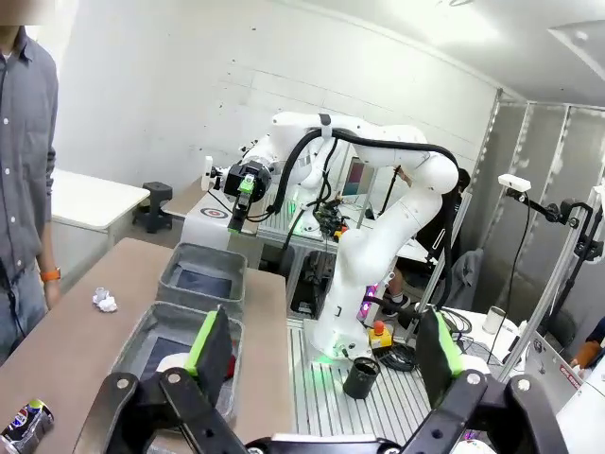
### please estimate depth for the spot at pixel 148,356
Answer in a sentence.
From the lens, the spot at pixel 148,356 is about 0.634 metres away.

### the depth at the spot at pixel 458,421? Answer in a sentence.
From where the picture was taken, the spot at pixel 458,421 is about 0.081 metres away.

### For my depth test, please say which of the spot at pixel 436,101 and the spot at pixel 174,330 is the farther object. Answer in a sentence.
In terms of distance to the camera, between the spot at pixel 436,101 and the spot at pixel 174,330 the larger belongs to the spot at pixel 436,101.

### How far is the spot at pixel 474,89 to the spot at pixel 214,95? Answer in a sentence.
The segment joining the spot at pixel 474,89 and the spot at pixel 214,95 has a length of 2.409 metres.

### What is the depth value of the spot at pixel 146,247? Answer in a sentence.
Along the camera's viewing axis, the spot at pixel 146,247 is 1.016 metres out.

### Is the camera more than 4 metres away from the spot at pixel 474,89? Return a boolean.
False

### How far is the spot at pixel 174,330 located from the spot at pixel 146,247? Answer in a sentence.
The direct distance between the spot at pixel 174,330 and the spot at pixel 146,247 works out to 0.385 metres.

